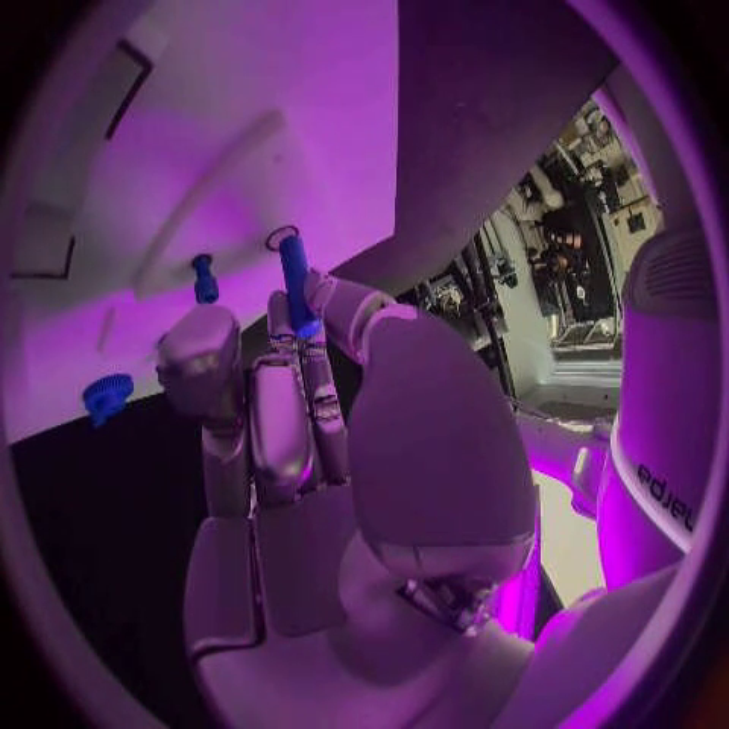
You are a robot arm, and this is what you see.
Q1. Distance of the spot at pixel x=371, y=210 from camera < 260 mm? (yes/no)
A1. yes

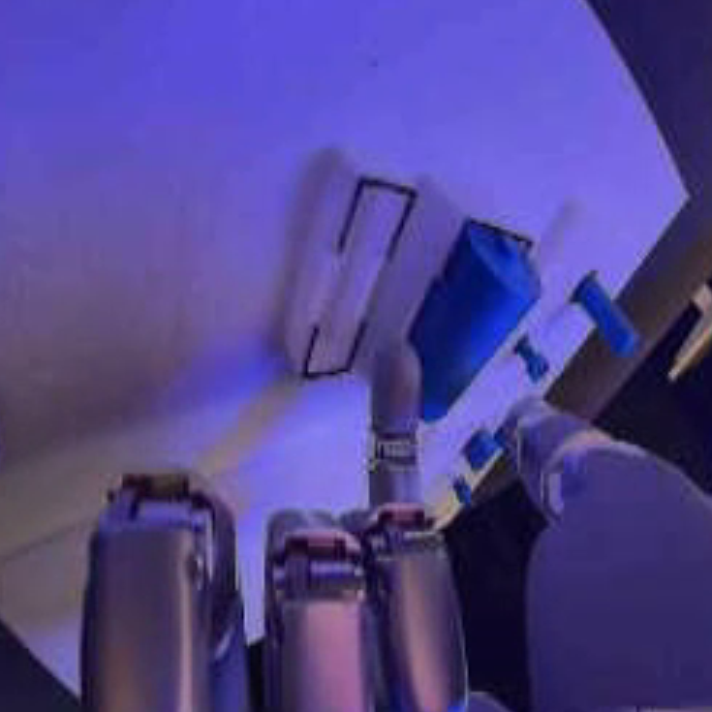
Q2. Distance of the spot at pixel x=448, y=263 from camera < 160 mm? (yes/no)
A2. yes

